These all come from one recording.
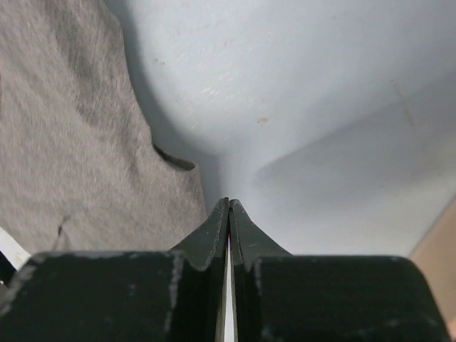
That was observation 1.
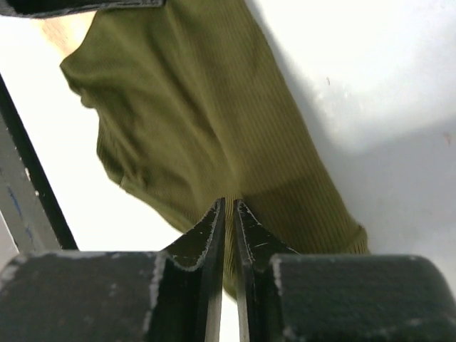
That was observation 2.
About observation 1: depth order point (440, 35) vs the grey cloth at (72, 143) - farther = The grey cloth at (72, 143)
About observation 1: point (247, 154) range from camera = 0.182 m
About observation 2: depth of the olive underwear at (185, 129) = 0.172 m
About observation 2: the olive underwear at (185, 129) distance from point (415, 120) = 0.120 m
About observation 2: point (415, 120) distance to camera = 0.118 m
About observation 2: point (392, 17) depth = 0.114 m
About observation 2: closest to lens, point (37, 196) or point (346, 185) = Point (346, 185)
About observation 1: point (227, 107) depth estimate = 0.174 m
